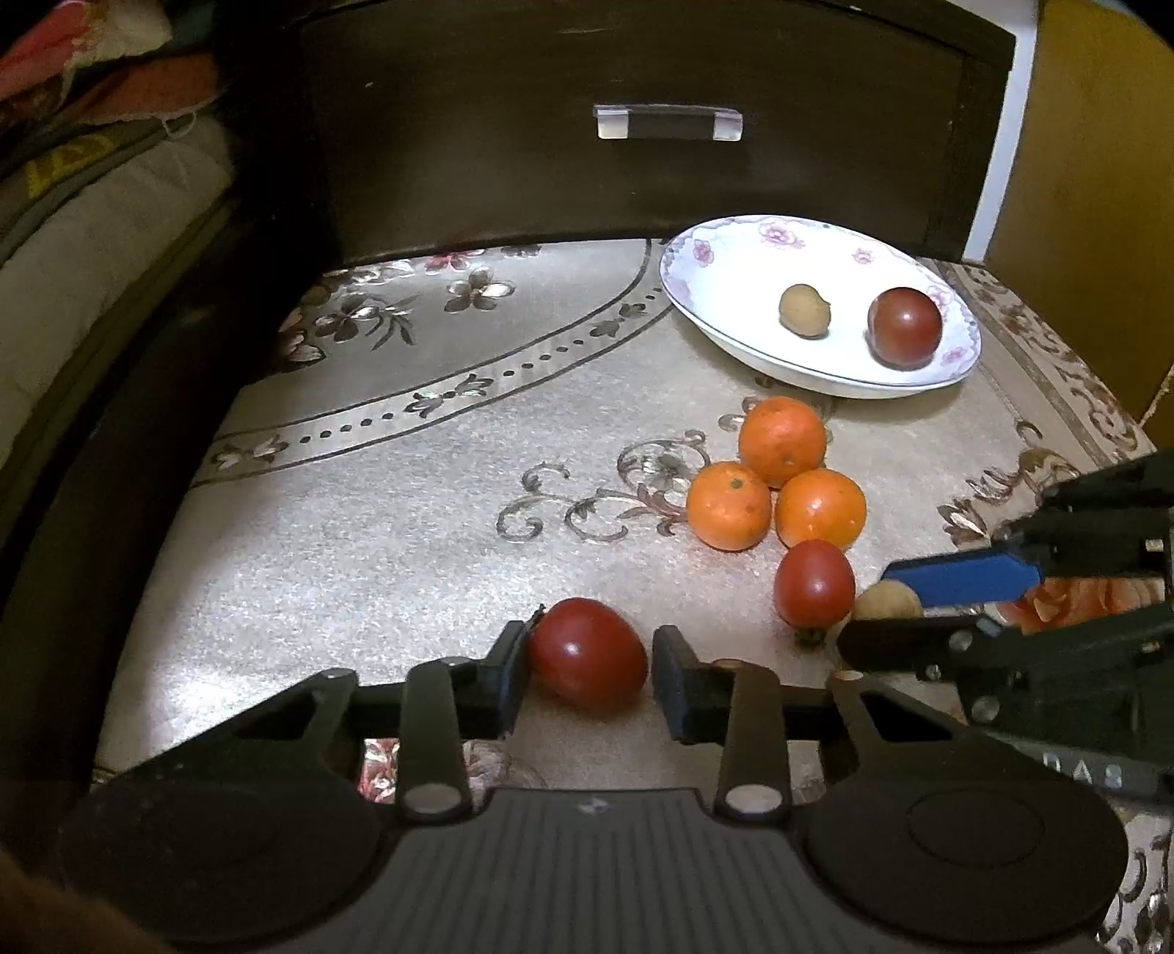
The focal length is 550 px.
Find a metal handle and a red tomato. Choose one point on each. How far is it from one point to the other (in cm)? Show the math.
Metal handle: pixel (666, 120), depth ~ 25.9 cm
Red tomato: pixel (587, 652), depth ~ 13.2 cm
Difference in the image plane ~ 26.7 cm
Depth difference = 25.9 - 13.2 = 12.7 cm
Straight-line distance = sqrt(difference in the image plane**2 + depth difference**2) = sqrt(26.7**2 + 12.7**2) = 29.6 cm
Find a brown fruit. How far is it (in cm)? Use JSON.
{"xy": [883, 599], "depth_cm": 14.9}
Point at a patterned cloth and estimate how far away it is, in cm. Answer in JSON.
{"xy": [381, 515], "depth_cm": 20.0}
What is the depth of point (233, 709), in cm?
14.4
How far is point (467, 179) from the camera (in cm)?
29.3
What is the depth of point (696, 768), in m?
0.140
